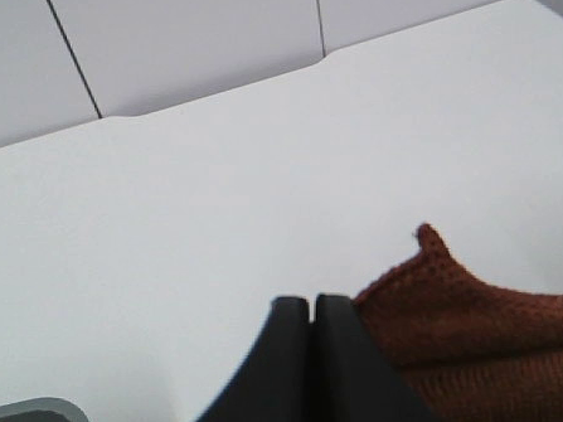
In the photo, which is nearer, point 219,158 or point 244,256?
point 244,256

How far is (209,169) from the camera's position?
2.996ft

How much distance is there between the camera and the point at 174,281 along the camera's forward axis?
77.7cm

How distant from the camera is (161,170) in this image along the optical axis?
92.6 centimetres

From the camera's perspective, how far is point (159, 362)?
27.63 inches

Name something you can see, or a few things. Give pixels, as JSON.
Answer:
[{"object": "towel", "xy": [510, 369]}]

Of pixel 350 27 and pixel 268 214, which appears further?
pixel 350 27

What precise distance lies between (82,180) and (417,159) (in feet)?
1.61

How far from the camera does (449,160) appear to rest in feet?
2.80

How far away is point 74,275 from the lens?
2.657 feet

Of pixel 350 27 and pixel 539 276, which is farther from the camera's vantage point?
pixel 350 27

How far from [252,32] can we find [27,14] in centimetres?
33.2

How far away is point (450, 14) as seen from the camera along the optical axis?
111.3cm

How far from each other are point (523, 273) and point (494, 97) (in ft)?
1.11

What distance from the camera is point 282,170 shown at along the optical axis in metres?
0.89

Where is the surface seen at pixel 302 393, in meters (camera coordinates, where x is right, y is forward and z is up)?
(0.003, 0.090, -0.026)

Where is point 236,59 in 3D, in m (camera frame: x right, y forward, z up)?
(-0.076, 1.027, 0.252)

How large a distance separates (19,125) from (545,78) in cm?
83.1
